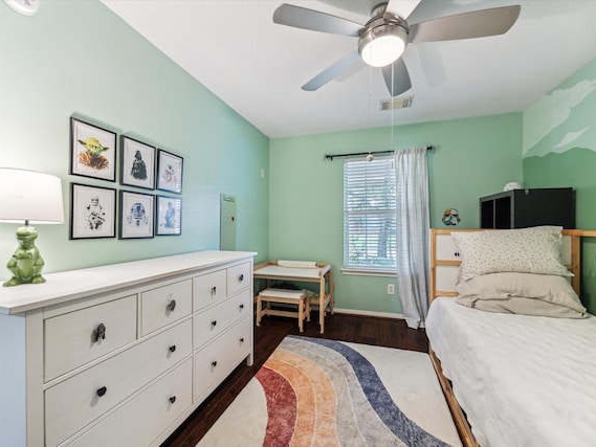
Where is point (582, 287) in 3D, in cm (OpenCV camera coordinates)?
(215, 48, 195)

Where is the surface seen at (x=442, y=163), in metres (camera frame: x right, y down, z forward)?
(1.78, -0.74, 3.15)

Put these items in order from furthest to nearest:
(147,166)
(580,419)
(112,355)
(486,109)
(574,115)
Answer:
(486,109) → (574,115) → (147,166) → (112,355) → (580,419)

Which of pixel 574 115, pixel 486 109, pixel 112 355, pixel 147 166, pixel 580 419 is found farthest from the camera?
pixel 486 109

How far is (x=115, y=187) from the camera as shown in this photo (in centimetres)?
156

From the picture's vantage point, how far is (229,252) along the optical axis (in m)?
2.16

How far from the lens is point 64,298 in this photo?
84cm

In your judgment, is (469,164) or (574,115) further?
(469,164)

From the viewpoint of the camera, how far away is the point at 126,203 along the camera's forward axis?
1.61 meters

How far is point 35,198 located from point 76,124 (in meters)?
0.62

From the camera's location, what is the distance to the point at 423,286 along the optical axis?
10.1ft

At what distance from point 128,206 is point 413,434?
2236mm

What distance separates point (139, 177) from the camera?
5.60 feet

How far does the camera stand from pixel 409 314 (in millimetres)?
3066

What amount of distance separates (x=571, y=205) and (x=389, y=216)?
160cm

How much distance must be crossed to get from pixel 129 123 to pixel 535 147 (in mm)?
3765

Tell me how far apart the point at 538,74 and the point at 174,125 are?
3089 millimetres

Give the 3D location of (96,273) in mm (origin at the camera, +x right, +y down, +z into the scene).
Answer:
(-1006, 251, 1221)

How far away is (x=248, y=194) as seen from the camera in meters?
3.19

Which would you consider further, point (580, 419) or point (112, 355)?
point (112, 355)

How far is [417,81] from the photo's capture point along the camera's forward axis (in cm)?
229

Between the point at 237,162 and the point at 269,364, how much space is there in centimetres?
212

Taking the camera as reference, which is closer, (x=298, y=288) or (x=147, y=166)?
(x=147, y=166)
